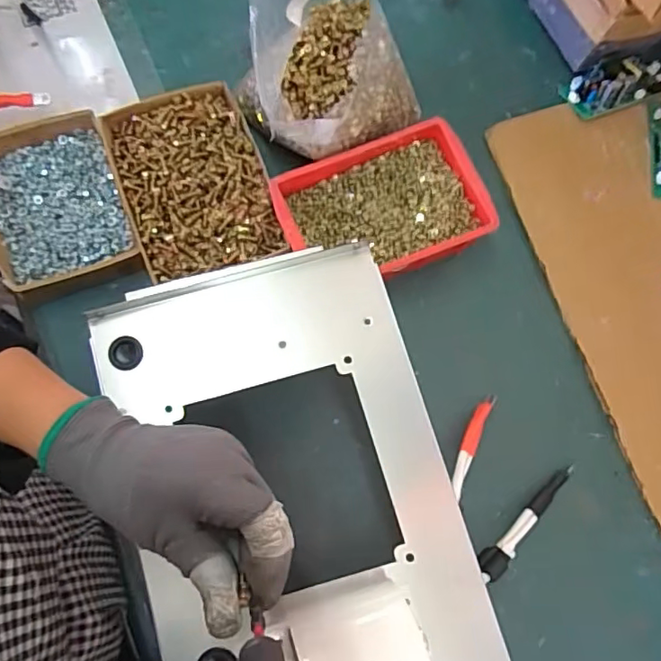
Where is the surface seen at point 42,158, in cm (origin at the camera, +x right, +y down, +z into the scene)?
(-31.1, -18.2, 58.1)

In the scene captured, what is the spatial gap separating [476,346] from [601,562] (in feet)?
0.789

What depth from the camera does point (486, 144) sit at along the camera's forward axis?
672mm

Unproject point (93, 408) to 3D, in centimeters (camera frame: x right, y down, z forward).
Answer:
(-13.4, 4.5, 29.6)

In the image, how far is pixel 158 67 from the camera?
0.647 meters

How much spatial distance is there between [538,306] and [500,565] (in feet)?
0.895

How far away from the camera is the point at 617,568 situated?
21.67 inches

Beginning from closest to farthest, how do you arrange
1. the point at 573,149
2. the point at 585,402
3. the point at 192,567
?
the point at 192,567
the point at 585,402
the point at 573,149

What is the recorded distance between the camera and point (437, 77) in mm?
682

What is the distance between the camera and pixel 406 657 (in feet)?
0.997

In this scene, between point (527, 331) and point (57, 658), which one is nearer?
point (57, 658)

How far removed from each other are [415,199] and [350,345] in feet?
0.748

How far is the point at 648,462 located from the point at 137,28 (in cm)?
73.9

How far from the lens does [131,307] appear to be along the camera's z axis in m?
0.411

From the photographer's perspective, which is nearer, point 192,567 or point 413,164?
point 192,567

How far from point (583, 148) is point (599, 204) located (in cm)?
6.7

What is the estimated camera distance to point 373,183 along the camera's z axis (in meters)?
0.599

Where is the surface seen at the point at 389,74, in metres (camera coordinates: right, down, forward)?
(0.054, -0.253, 0.593)

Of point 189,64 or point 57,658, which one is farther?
point 189,64

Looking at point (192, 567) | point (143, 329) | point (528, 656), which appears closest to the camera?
point (192, 567)

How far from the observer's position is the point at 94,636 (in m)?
0.372

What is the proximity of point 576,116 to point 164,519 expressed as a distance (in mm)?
641

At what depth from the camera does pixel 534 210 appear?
647 mm
